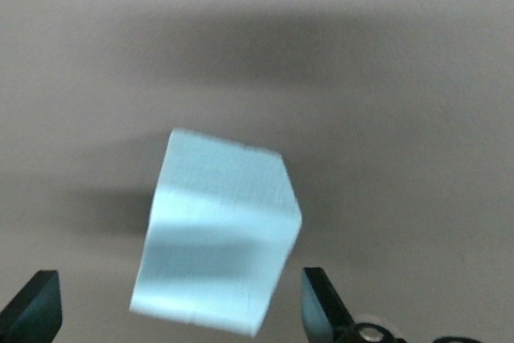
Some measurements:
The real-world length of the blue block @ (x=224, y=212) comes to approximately 3 inches.
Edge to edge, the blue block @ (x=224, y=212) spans 2 inches.
